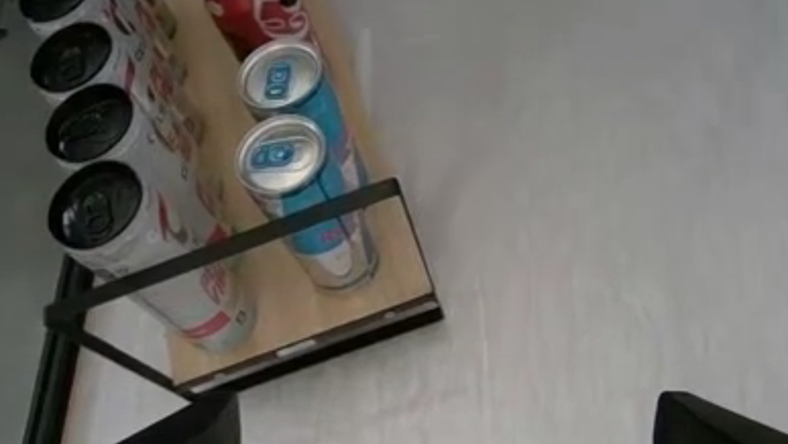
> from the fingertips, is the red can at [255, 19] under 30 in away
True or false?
true
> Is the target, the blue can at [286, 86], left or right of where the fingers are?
left
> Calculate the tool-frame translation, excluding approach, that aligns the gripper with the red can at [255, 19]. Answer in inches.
left by 3.9 in, up by 3.4 in
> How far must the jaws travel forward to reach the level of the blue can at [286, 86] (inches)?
12.1 in
